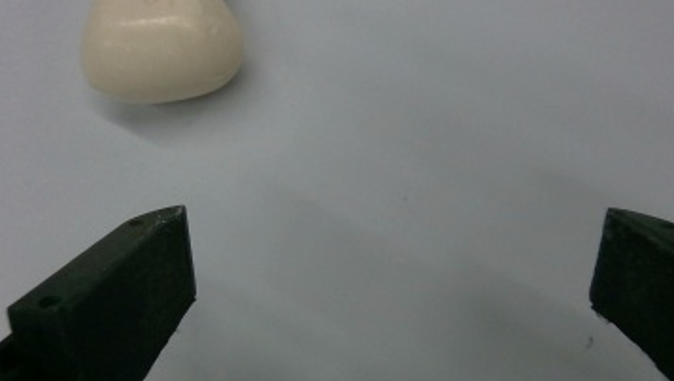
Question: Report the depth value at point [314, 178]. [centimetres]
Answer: It's about 13.8 cm away.

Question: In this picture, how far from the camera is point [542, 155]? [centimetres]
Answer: 14.2 cm, roughly.

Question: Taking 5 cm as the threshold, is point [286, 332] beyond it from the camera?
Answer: Yes.

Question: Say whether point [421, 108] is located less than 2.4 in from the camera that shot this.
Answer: No.

